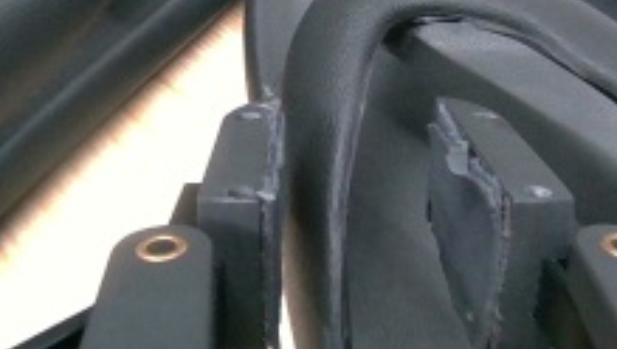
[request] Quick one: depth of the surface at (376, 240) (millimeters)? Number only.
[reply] 142
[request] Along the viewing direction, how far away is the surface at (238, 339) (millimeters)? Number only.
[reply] 79
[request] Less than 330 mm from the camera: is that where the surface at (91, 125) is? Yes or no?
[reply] Yes
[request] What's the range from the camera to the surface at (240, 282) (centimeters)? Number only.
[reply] 7.6
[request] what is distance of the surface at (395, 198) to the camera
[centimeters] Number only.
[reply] 15.1
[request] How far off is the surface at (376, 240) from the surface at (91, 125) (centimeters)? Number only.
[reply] 9.5
